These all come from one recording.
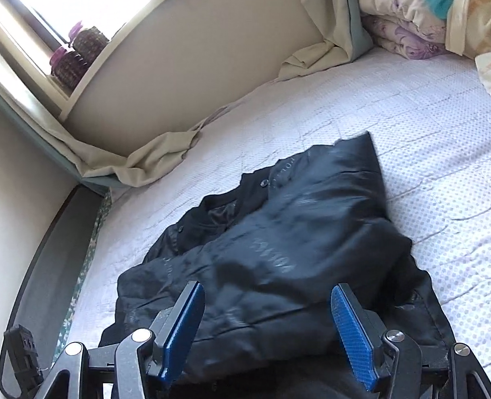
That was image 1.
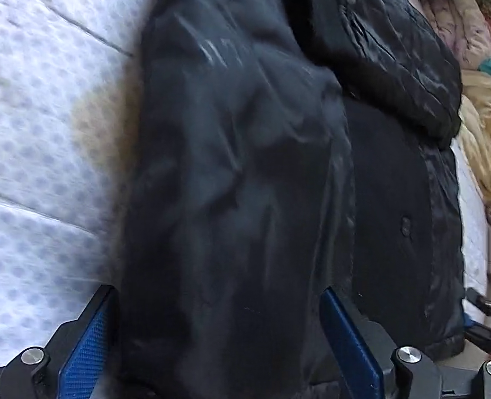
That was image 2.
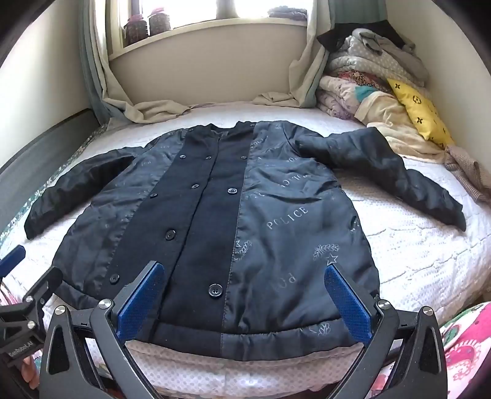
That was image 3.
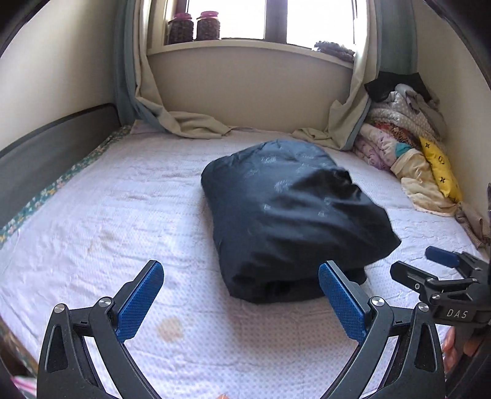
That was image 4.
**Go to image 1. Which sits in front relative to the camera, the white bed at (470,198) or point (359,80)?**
white bed at (470,198)

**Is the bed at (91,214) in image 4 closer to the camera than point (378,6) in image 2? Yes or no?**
no

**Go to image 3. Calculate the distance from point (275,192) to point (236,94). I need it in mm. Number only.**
932

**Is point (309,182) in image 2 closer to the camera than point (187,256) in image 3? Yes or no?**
yes

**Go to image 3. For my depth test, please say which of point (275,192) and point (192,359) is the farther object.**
point (275,192)

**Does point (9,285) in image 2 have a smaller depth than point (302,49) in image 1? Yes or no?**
yes

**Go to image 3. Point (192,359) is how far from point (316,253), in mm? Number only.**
176

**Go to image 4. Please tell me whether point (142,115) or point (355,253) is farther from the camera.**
point (142,115)

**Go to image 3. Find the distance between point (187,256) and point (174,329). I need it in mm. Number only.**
89

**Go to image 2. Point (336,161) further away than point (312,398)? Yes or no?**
yes

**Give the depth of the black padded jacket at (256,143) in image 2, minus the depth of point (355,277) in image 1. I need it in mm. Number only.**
-38

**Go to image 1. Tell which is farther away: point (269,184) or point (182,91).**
point (182,91)

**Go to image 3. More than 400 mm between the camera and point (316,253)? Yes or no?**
no

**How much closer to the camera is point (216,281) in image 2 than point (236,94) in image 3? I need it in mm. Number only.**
847

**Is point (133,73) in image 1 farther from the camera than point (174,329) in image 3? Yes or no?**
yes

